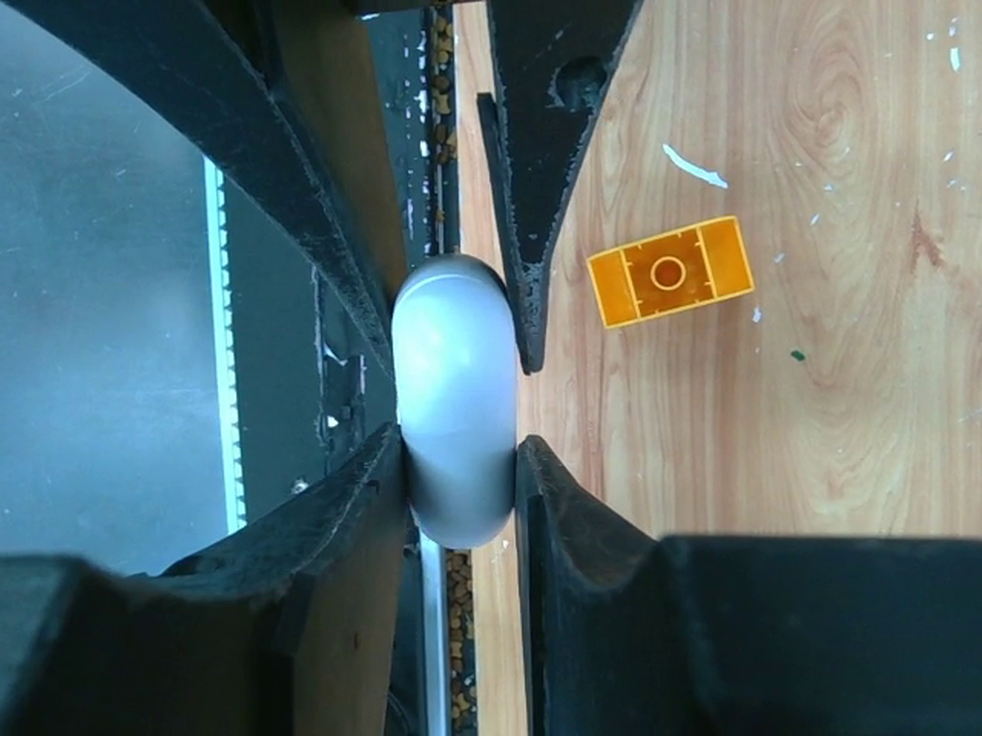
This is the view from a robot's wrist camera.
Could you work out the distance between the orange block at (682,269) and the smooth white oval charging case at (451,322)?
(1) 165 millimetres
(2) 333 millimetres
1
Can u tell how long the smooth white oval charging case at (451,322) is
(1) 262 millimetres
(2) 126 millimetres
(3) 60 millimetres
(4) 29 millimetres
3
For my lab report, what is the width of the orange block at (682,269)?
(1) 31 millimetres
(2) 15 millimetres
1
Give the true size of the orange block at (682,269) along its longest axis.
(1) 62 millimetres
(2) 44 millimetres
1
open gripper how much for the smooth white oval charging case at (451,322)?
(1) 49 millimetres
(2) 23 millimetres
2
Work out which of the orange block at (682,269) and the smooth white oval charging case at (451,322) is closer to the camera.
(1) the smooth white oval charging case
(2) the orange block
1
